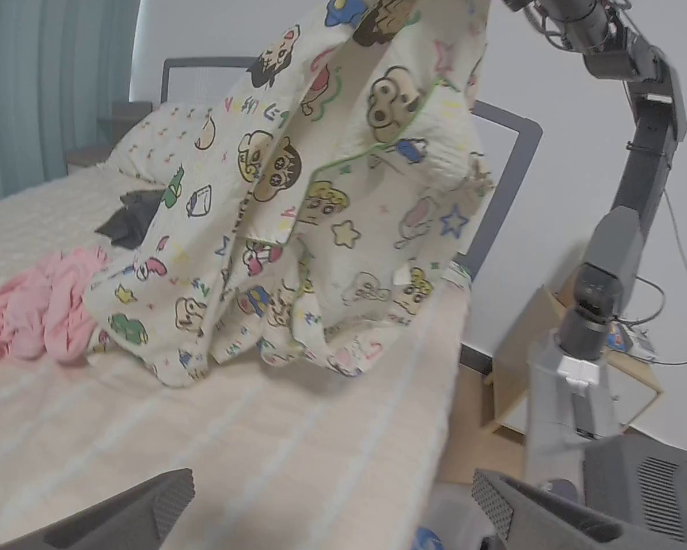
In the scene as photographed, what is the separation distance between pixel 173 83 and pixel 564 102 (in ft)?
4.681

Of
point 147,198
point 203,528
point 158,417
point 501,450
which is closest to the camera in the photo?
point 203,528

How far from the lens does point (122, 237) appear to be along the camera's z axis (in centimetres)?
56.6

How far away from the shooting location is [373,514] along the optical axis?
0.792 ft

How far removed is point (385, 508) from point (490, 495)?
0.244 meters

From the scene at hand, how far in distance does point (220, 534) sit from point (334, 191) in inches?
11.93

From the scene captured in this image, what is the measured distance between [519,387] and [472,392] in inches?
10.12

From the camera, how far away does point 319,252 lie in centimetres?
24.9

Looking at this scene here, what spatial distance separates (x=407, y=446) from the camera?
0.324m

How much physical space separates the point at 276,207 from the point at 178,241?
0.295 feet

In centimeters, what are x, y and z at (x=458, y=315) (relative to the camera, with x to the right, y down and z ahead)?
(25.8, 8.5, 63.9)

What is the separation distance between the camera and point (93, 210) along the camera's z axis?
660mm

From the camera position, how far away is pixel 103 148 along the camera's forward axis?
1.187 meters

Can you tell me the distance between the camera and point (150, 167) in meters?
0.888

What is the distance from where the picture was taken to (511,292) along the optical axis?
35.37 inches

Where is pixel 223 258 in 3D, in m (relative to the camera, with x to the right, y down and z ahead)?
(-0.101, -0.015, 0.242)

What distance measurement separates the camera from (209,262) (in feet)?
0.803

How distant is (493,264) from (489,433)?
56.6cm

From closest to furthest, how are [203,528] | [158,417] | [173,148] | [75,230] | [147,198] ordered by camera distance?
[203,528] < [158,417] < [75,230] < [147,198] < [173,148]

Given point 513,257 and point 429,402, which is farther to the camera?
point 513,257

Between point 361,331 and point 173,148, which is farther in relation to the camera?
point 173,148

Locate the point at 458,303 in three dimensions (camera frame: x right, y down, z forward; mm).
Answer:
(274, 62, 683)

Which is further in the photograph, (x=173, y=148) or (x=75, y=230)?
(x=173, y=148)
